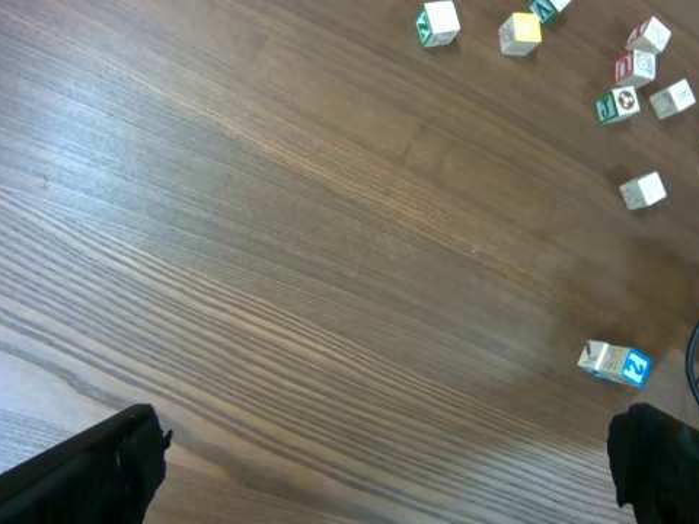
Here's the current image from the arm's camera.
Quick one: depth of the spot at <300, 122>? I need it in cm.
44.3 cm from the camera.
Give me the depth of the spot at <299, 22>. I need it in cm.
Depth: 45.1 cm.
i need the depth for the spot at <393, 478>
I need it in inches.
Maybe 17.1 in.
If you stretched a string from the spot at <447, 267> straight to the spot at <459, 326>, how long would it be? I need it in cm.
I get 6.0 cm.
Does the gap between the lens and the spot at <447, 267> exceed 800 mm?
no
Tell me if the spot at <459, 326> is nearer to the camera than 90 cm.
yes
